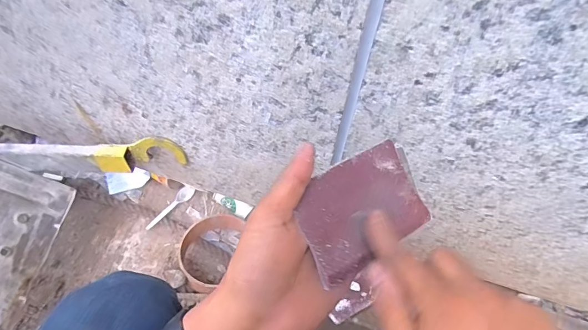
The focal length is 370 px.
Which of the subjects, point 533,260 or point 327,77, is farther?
point 533,260

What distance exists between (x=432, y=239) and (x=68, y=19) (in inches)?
25.41

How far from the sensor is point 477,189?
1.604 feet

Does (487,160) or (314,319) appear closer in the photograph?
(314,319)

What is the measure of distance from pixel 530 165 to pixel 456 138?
89 millimetres

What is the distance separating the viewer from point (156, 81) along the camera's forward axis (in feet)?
1.714

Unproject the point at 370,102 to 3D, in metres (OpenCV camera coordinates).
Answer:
(0.087, -0.072, 0.422)

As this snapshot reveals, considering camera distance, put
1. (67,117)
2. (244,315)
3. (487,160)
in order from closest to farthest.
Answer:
(244,315), (487,160), (67,117)

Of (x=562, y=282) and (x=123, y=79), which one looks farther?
(x=562, y=282)

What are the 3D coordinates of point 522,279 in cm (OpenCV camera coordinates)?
(40.6, 20.3, 65.6)

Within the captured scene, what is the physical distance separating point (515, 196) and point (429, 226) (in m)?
0.163

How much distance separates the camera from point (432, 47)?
1.113 ft

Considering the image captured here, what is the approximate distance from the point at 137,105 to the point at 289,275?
18.20 inches

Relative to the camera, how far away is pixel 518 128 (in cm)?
38.4

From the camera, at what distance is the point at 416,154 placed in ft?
1.547

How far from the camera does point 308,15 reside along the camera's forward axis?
353mm

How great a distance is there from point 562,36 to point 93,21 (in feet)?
1.634

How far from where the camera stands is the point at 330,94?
43.3cm

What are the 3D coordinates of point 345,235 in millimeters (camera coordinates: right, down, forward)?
(38, 52, 273)

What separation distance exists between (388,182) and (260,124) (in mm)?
261

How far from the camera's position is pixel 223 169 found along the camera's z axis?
68.3 centimetres

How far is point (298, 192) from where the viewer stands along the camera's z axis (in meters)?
0.256

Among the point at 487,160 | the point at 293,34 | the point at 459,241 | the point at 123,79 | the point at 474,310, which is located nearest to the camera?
the point at 474,310
